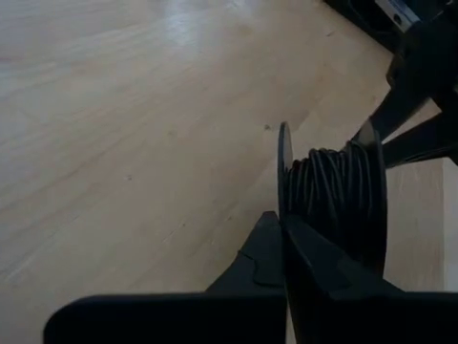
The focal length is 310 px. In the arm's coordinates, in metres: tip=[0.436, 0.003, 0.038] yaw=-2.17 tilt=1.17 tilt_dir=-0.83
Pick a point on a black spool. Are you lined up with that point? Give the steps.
Black spool: pixel (331, 182)
Where the gripper would land if it went straight down: (241, 269)
Gap right in the image ≈ 0.012 m
Gap up in the image ≈ 0.014 m
Image right, in the arm's axes = (cos(yaw), sin(yaw)) = (cos(-2.17), sin(-2.17)) = (-0.564, -0.826)
Image up, in the arm's axes = (-sin(yaw), cos(yaw)) = (0.826, -0.564)
Move = gap right · image right + gap up · image up = 0.012 · (-0.564, -0.826) + 0.014 · (0.826, -0.564) = (0.005, -0.018) m
New position = tip + move = (0.436, 0.003) + (0.005, -0.018) = (0.441, -0.015) m
Length of the move = √(0.005² + (-0.018)²) = 0.019 m
Lined up (within 0.02 m)? 0.019 < 0.02, so yes
